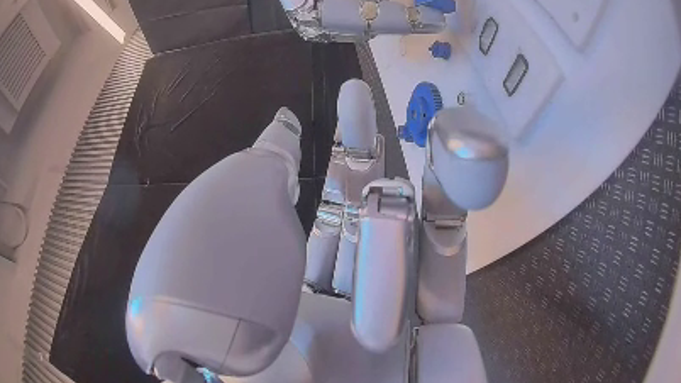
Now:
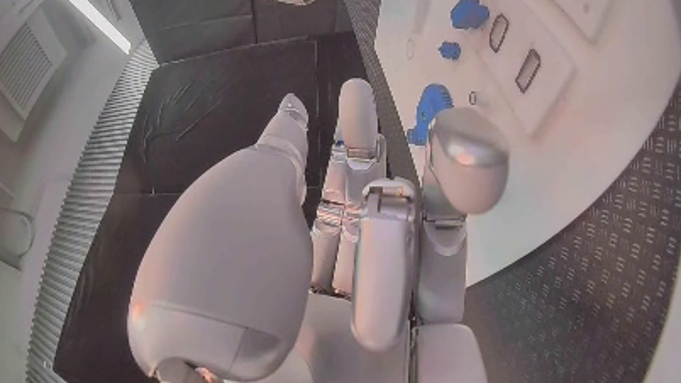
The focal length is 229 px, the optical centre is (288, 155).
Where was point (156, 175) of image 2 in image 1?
[151, 165]
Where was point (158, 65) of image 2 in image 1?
[152, 55]
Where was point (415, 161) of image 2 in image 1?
[408, 159]
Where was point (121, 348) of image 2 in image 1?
[117, 340]
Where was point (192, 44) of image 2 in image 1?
[187, 34]
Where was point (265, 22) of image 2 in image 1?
[260, 13]
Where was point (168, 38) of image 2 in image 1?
[163, 27]
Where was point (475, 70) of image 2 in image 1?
[464, 71]
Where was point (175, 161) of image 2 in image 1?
[169, 152]
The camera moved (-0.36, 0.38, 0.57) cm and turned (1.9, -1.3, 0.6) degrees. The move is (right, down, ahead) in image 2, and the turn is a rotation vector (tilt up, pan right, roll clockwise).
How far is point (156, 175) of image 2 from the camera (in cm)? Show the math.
Same point in image 1: (151, 165)
Lens distortion: too large to triangulate
Estimated depth ≈ 101.1 cm
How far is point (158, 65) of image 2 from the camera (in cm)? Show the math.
Same point in image 1: (152, 55)
Lens distortion: too large to triangulate
Estimated depth ≈ 137.1 cm
